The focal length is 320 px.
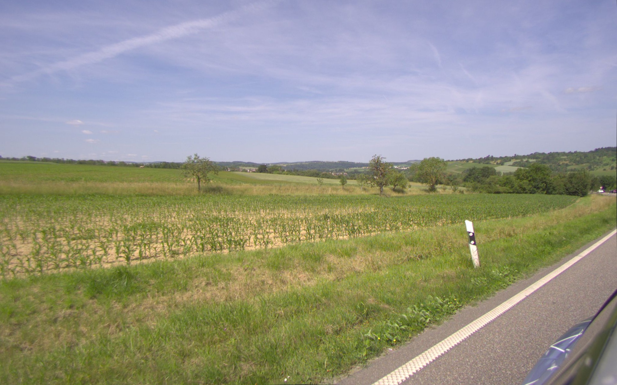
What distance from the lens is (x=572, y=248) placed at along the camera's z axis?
8010 mm

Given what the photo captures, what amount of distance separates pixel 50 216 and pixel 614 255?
18.6 metres

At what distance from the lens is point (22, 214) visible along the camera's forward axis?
14743 mm

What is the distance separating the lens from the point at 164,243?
9523mm

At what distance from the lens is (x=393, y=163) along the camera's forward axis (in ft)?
169

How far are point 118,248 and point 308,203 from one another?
59.0 ft

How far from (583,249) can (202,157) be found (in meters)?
36.5

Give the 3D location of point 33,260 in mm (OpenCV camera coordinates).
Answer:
(-6119, 1563, 7210)

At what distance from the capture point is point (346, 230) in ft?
41.6

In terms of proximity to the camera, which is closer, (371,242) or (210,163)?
(371,242)

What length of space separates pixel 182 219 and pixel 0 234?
233 inches

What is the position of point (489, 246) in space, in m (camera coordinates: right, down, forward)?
(4.77, 1.43, 8.22)

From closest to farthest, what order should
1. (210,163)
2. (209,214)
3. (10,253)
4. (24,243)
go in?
(10,253) → (24,243) → (209,214) → (210,163)

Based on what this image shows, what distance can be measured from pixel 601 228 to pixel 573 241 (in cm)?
488

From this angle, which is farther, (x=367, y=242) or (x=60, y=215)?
(x=60, y=215)

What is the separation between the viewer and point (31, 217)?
13803mm

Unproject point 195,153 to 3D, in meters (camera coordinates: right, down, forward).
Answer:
(-13.02, -4.12, 38.22)

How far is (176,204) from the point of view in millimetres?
20896

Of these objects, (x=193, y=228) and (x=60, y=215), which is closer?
(x=193, y=228)

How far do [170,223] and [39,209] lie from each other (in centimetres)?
739

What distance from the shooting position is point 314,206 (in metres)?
23.1

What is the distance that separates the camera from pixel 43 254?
7773 millimetres

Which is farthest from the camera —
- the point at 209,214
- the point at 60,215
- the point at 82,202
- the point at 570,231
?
the point at 82,202
